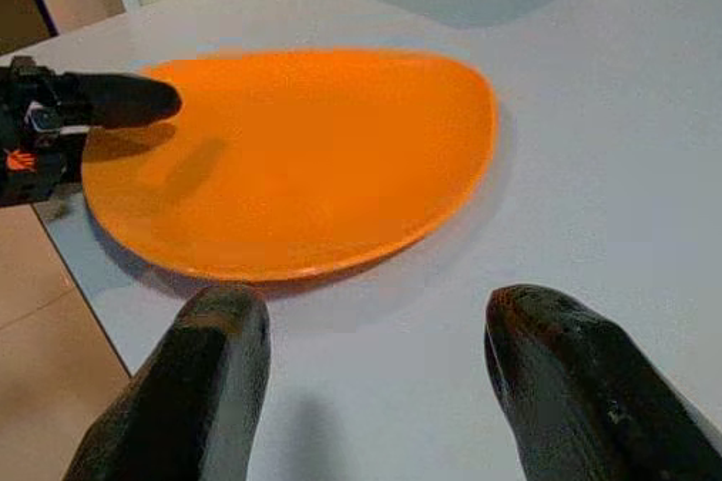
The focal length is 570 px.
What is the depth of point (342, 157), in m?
0.31
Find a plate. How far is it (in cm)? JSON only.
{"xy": [304, 151], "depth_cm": 32.4}
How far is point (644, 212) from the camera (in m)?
0.25
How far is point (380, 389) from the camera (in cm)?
20.7
